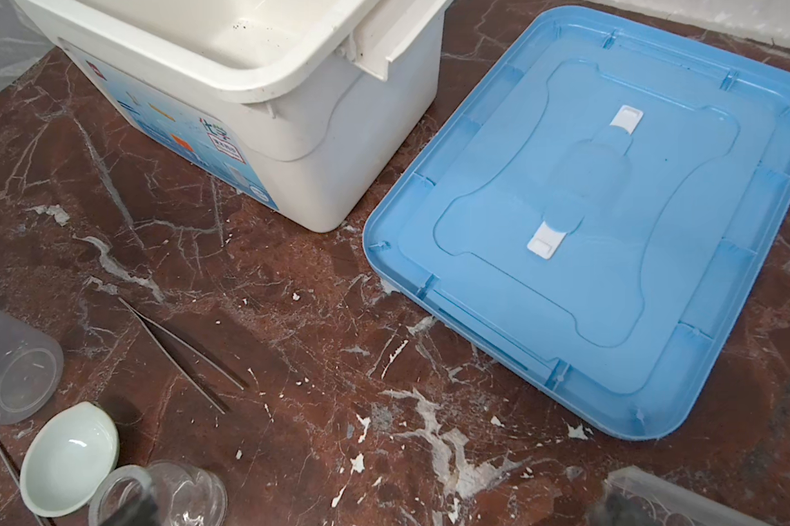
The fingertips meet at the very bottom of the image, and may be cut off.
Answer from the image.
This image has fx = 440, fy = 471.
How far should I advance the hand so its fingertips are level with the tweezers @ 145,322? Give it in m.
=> about 0.242m
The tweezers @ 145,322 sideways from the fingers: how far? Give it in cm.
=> 18.3cm left
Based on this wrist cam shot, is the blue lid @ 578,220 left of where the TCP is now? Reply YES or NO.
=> NO
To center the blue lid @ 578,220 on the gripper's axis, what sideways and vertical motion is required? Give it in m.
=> 0.166m right; 0.036m down
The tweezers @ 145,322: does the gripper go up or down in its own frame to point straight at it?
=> down
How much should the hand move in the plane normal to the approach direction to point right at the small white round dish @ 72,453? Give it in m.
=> 0.205m left; 0.159m down
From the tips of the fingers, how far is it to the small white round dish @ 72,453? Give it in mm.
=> about 303mm
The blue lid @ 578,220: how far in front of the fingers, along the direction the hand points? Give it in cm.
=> about 25.5cm
